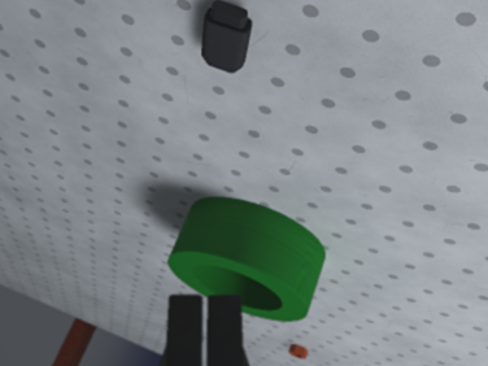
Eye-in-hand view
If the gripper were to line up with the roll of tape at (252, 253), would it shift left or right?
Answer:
Right.
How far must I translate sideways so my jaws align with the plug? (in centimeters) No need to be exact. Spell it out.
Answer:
One centimetre to the right.
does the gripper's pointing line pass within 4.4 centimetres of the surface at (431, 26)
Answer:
No.
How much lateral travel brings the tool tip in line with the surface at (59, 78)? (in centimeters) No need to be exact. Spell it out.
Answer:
Ten centimetres to the left.
